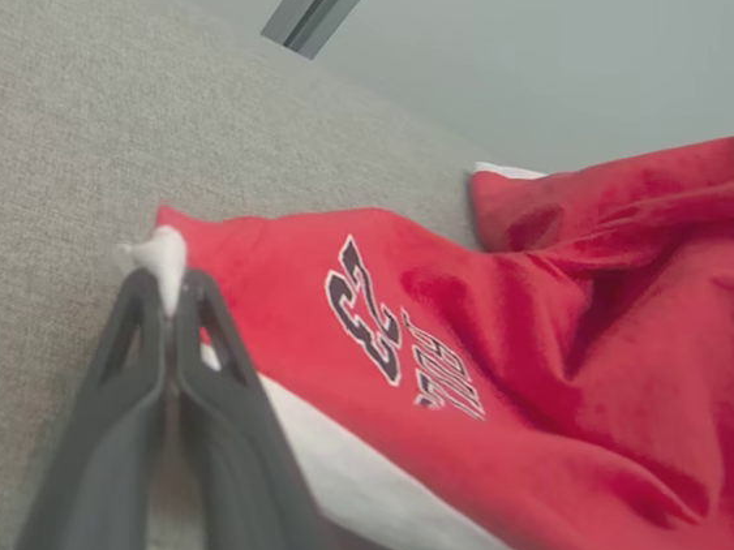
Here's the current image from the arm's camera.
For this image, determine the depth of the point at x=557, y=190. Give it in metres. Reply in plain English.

The camera is 0.32 meters from the point at x=557, y=190.

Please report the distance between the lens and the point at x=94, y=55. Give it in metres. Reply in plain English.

The depth is 0.22 meters.

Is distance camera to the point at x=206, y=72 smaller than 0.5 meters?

yep

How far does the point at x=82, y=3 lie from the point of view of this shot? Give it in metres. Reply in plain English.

Estimated at 0.24 meters.

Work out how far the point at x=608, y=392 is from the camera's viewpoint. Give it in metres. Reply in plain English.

Approximately 0.22 meters.

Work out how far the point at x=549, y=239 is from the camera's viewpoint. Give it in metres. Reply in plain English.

Depth: 0.30 meters.

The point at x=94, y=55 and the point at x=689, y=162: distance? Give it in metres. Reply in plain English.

It's about 0.23 meters.

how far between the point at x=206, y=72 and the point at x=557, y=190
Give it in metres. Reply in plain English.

~0.17 meters

